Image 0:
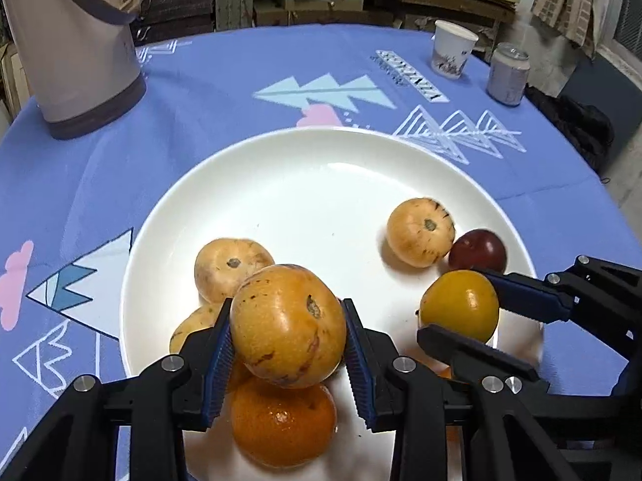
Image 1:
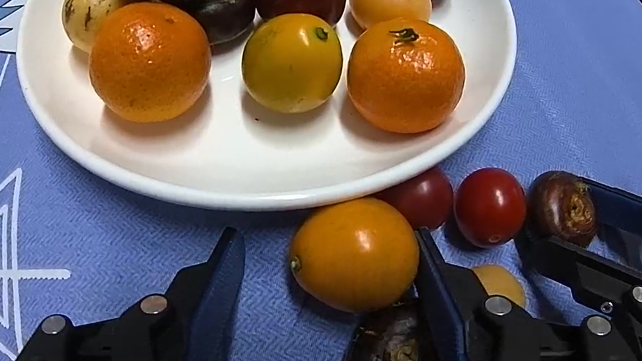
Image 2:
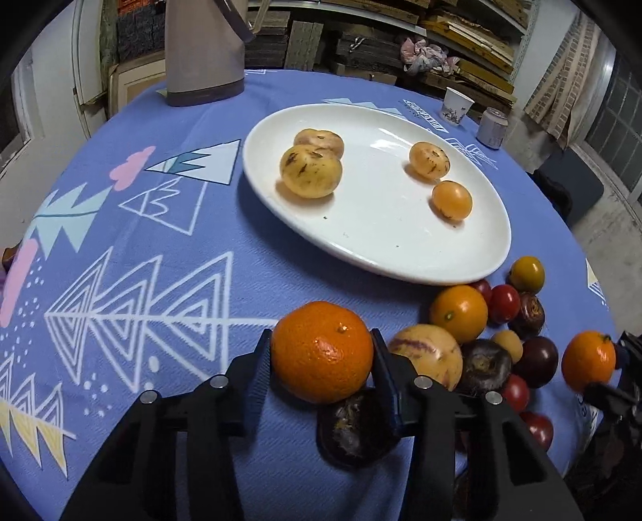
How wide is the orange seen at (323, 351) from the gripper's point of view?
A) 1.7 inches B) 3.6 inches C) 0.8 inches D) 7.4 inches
A) 1.7 inches

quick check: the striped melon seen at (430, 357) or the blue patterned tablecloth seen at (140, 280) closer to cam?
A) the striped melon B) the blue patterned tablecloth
A) the striped melon

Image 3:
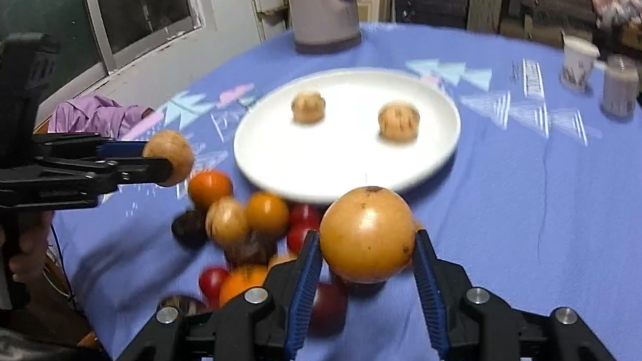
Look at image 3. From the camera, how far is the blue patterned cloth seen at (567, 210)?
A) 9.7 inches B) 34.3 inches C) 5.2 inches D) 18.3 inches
A) 9.7 inches

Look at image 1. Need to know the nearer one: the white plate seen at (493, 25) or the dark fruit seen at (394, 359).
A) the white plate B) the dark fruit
B) the dark fruit

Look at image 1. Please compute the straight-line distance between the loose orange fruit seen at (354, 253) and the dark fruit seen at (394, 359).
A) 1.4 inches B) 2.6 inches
A) 1.4 inches

